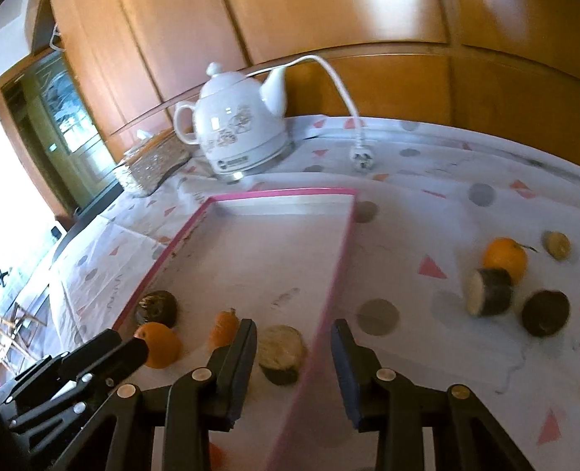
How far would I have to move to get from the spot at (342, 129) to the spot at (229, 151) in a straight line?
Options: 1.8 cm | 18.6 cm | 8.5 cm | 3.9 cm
18.6 cm
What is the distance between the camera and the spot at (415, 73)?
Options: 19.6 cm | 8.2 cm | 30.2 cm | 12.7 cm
30.2 cm
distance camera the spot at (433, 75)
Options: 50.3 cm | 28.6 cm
28.6 cm
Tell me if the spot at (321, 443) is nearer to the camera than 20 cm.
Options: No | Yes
Yes
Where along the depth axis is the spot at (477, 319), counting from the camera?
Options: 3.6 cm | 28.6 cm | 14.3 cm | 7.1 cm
14.3 cm
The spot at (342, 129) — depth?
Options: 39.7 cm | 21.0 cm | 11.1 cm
39.7 cm
